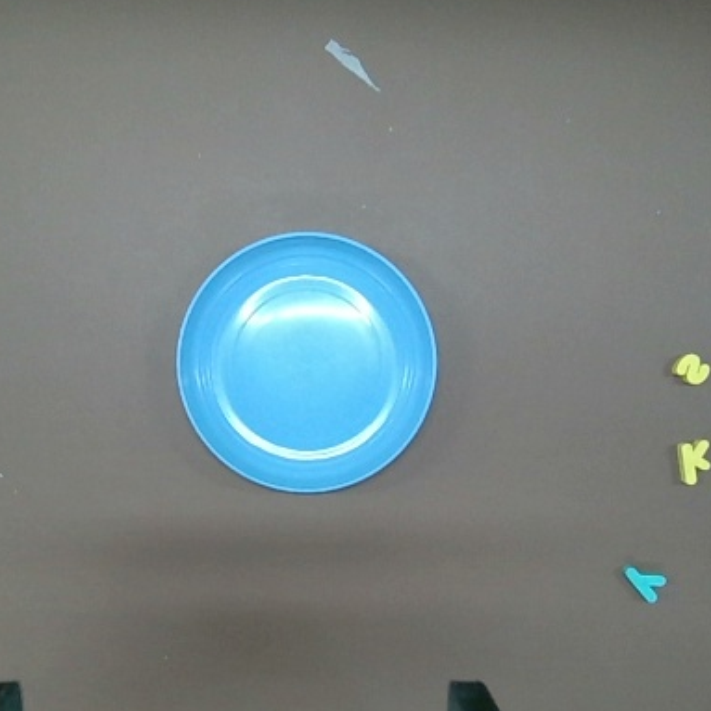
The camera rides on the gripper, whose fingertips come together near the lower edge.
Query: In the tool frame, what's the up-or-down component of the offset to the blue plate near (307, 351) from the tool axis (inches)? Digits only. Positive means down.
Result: -3.3
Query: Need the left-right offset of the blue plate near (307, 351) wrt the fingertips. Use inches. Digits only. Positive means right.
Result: +1.1
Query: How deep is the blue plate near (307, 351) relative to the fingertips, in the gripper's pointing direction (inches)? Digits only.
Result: 16.0
